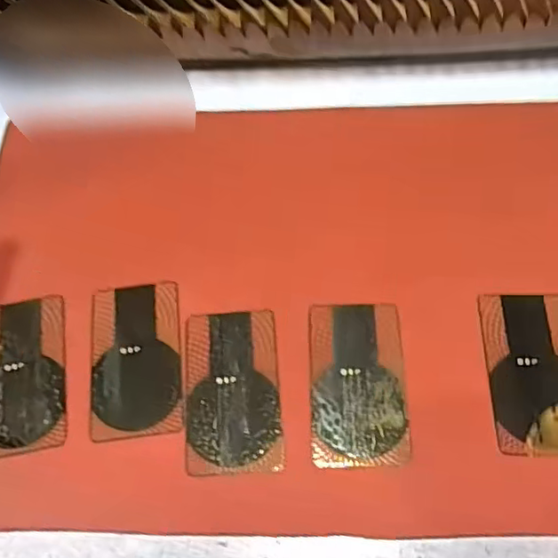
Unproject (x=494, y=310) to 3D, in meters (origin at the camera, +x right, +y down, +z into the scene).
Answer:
(0.117, 0.017, 0.320)

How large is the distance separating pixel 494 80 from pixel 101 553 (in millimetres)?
378

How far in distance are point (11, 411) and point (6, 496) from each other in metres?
0.042

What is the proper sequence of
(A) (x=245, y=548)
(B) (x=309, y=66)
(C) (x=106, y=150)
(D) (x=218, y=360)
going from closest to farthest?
(A) (x=245, y=548) < (D) (x=218, y=360) < (C) (x=106, y=150) < (B) (x=309, y=66)

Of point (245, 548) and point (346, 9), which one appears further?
point (346, 9)

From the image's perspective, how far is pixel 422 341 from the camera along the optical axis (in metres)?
0.313

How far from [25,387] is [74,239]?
9.0cm

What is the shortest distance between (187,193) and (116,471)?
0.166 m

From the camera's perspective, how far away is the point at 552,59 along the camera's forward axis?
41.2 cm

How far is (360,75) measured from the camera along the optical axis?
41.5cm

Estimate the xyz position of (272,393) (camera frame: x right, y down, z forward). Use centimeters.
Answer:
(-0.3, 5.9, 30.5)

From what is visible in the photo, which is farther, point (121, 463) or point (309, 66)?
point (309, 66)

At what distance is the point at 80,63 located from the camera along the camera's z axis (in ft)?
1.228

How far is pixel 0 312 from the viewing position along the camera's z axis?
1.087 ft

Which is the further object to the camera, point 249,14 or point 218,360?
point 249,14

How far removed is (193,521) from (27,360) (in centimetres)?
12.5

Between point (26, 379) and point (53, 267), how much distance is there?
6.8cm

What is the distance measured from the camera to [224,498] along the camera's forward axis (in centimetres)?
28.6

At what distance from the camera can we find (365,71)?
1.368 ft

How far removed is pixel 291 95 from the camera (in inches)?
15.94

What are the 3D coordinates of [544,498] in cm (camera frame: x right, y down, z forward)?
(12.5, 10.3, 27.7)

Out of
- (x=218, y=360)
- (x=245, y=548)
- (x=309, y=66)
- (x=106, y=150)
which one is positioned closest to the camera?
(x=245, y=548)

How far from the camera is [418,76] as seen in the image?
415mm
